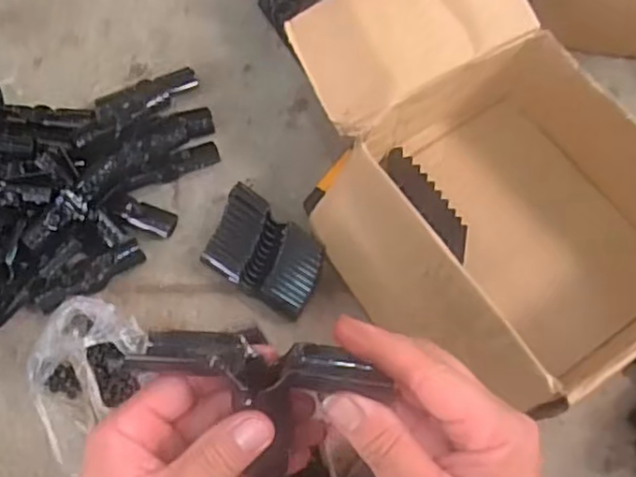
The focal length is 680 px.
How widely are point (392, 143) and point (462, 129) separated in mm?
106

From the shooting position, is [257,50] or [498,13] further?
[257,50]

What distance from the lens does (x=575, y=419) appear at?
75.3 cm

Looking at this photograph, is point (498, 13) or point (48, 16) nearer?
point (498, 13)

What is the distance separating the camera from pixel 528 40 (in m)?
0.818

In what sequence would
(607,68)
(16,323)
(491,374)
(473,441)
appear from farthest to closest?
(607,68)
(16,323)
(491,374)
(473,441)

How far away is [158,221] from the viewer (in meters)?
0.804

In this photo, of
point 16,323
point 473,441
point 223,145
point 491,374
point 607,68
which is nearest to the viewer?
point 473,441

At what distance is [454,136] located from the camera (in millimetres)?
875

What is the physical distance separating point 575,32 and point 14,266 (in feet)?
2.557

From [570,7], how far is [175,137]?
539 millimetres

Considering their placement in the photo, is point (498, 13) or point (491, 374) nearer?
point (491, 374)

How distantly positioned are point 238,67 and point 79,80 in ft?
0.711

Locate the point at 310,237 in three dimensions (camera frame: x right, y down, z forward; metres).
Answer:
(-0.009, -0.001, 0.796)

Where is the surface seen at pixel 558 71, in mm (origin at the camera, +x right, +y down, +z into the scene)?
(276, -192, 810)

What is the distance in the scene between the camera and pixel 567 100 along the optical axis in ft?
2.699

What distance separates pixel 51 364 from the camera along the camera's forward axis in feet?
2.240

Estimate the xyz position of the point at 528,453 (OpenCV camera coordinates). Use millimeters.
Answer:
(92, 95, 305)

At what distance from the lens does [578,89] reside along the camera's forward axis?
0.800 meters

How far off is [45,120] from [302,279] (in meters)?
0.380

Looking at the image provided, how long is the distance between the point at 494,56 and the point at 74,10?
0.576 metres

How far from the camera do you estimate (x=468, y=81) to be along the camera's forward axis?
2.753 ft

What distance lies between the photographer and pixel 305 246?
791mm
